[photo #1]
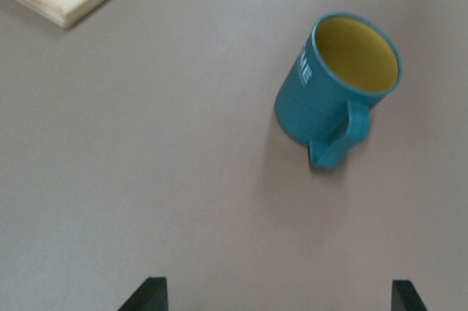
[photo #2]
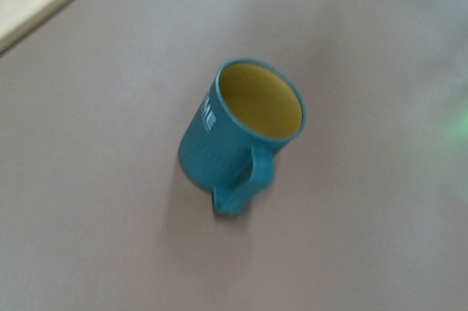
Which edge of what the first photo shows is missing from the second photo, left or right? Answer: left
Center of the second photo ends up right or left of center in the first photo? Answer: right
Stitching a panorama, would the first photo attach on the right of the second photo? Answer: no
